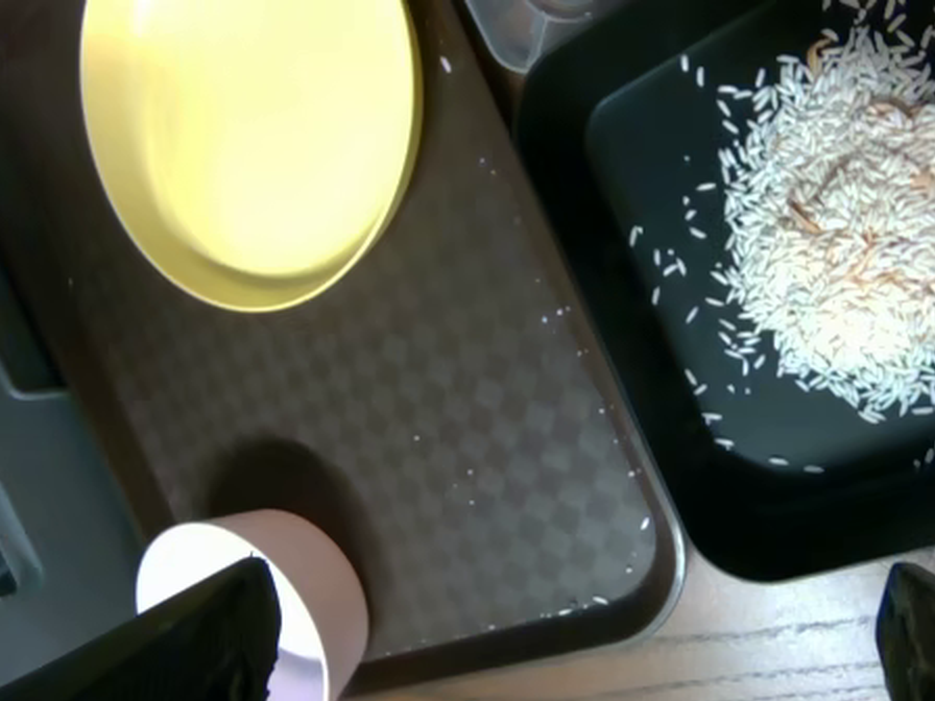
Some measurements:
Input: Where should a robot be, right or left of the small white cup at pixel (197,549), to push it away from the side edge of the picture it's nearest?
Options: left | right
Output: left
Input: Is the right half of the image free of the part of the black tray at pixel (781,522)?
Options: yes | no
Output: no
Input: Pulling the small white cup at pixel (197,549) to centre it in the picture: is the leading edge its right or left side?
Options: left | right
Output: right
